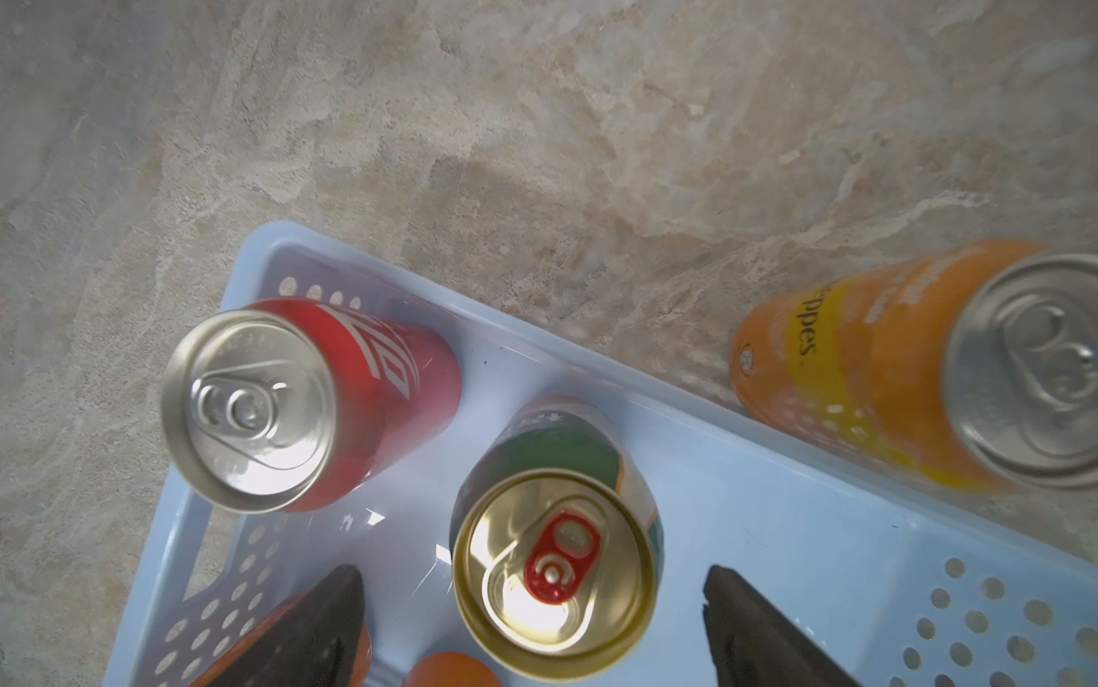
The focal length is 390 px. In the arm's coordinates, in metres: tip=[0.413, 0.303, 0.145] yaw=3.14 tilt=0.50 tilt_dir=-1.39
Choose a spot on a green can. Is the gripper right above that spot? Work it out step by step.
Green can: pixel (555, 521)
Where the gripper would land: (537, 568)
Error right in the image ≈ 0.004 m
Error up in the image ≈ 0.012 m
Image right, in the arm's axes = (cos(yaw), sin(yaw)) = (cos(3.14), sin(3.14)) = (-1.000, 0.002)
Image up, in the arm's axes = (-sin(yaw), cos(yaw)) = (-0.002, -1.000)
Move = error right × image right + error up × image up = 0.004 × (-1.000, 0.002) + 0.012 × (-0.002, -1.000) = (-0.004, -0.012) m
Goal = tip + move = (0.413, 0.303) + (-0.004, -0.012) = (0.409, 0.291) m
Distance to move = √((-0.004)² + (-0.012)²) = 0.013 m
Lined up (within 0.02 m)? 0.013 < 0.02, so yes
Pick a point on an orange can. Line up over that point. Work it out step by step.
Orange can: pixel (924, 363)
Where the gripper would land: (537, 568)
Error right in the image ≈ 0.097 m
Error up in the image ≈ 0.051 m
Image right, in the arm's axes = (cos(yaw), sin(yaw)) = (cos(3.14), sin(3.14)) = (-1.000, 0.002)
Image up, in the arm's axes = (-sin(yaw), cos(yaw)) = (-0.002, -1.000)
Move = error right × image right + error up × image up = 0.097 × (-1.000, 0.002) + 0.051 × (-0.002, -1.000) = (-0.097, -0.051) m
Goal = tip + move = (0.413, 0.303) + (-0.097, -0.051) = (0.316, 0.252) m
Distance to move = √((-0.097)² + (-0.051)²) = 0.110 m
Lined up already (within 0.02 m)? 0.110 ≥ 0.02, so no
